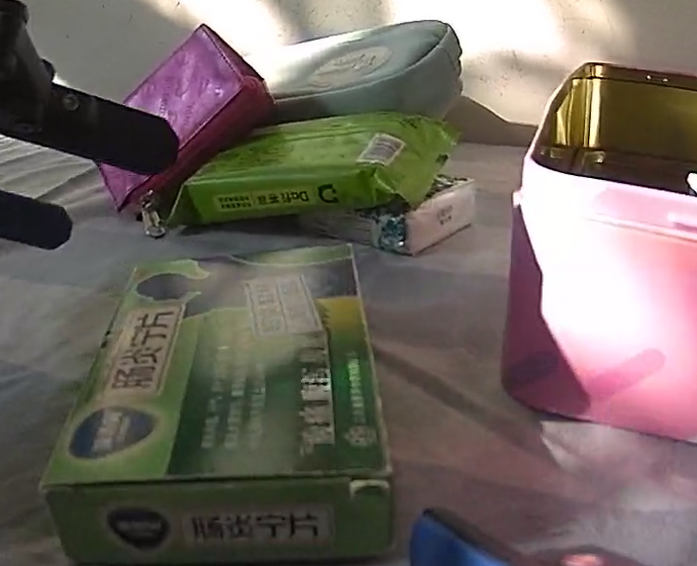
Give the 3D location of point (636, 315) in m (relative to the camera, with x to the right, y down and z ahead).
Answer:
(0.080, 0.007, 0.193)

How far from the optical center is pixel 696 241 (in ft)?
0.58

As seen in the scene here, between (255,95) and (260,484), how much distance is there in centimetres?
25.3

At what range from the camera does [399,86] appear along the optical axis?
0.37 meters

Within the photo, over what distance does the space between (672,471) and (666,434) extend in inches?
0.57

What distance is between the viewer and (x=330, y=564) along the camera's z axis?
166mm

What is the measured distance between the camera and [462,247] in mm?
330

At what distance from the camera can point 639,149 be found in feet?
1.50

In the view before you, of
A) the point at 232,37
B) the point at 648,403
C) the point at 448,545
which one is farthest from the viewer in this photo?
the point at 232,37

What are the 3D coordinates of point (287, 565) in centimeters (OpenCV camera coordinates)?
(-1.3, 6.7, 16.6)

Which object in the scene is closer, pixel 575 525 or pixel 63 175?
pixel 575 525

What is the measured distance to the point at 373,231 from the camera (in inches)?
12.92

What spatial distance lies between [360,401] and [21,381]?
0.437ft

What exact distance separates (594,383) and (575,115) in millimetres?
290

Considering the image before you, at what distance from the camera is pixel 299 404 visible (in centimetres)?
17.6

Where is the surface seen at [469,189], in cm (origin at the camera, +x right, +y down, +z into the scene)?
(5.8, -4.4, 34.5)

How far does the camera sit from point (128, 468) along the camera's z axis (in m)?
0.16

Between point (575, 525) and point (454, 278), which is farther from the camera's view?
point (454, 278)

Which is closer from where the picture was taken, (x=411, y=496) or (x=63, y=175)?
(x=411, y=496)

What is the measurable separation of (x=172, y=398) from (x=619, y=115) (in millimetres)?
379

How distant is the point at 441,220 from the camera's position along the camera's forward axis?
1.088 ft

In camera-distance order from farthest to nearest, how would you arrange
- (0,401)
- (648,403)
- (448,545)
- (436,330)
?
(436,330) > (0,401) > (648,403) > (448,545)

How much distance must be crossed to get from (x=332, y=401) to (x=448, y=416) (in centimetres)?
5.4
